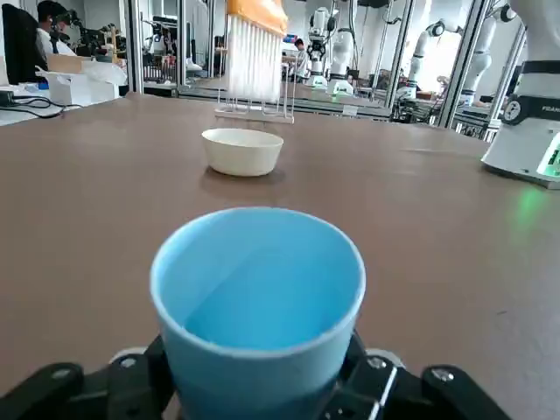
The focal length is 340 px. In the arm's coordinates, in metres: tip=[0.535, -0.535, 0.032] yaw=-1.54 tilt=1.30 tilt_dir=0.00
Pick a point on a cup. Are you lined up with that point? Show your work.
Cup: at (259, 297)
Spot straight below the gripper: (263, 324)
Offset right in the image ~ -0.003 m
Offset up in the image ~ 0.004 m
Image right, in the arm's axes = (cos(yaw), sin(yaw)) = (cos(-1.54), sin(-1.54)) = (0.031, -1.000)
Image up, in the arm's axes = (-sin(yaw), cos(yaw)) = (1.000, 0.031)
Move = offset right * image right + offset up * image up = -0.003 * (0.031, -1.000) + 0.004 * (1.000, 0.031) = (0.004, 0.003) m
Goal = tip + move = (0.535, -0.535) + (0.004, 0.003) = (0.539, -0.532) m
Distance to move = sqrt(0.004**2 + 0.003**2) = 0.005 m
Lined up (within 0.02 m)? 0.005 < 0.02, so yes
